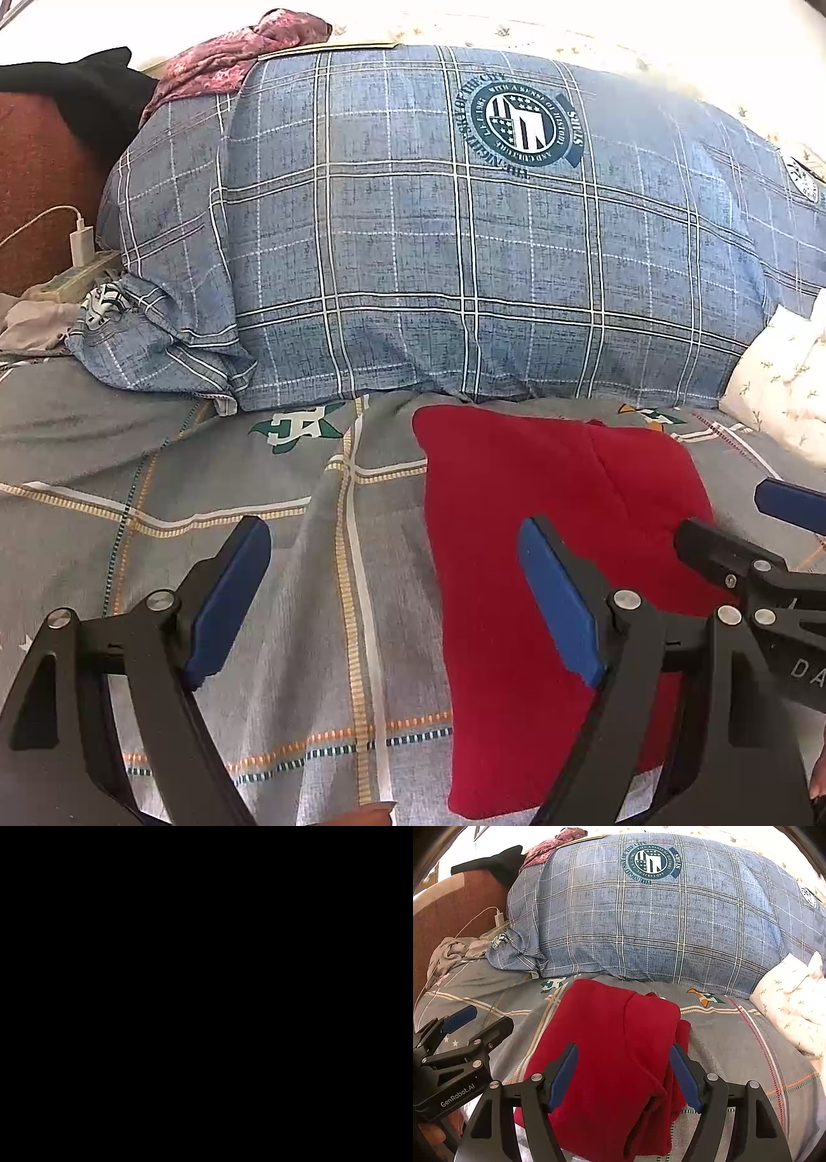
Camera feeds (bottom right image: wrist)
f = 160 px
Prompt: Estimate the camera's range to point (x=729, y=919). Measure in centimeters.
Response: 28.4 cm

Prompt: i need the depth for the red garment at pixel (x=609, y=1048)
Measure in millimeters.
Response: 172 mm

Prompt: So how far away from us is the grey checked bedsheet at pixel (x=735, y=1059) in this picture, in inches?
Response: 7.9 in

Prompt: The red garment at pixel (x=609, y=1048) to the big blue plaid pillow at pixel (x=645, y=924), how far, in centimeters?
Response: 30.3 cm

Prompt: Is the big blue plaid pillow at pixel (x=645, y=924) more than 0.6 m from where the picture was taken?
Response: No

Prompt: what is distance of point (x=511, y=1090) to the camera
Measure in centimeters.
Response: 6.3 cm

